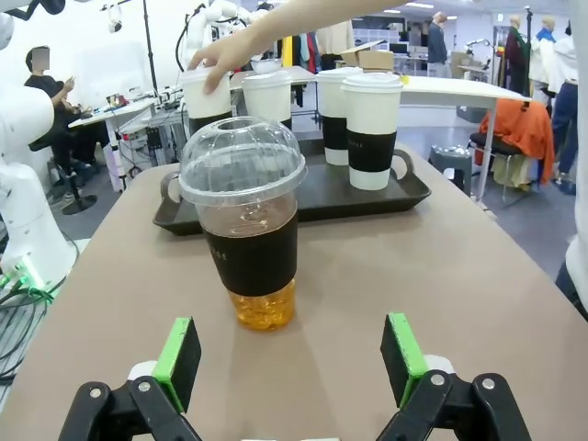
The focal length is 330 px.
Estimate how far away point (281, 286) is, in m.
0.26
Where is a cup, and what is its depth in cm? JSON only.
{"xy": [372, 94], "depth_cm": 41.3}
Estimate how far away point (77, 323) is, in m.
0.30
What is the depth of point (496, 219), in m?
2.04
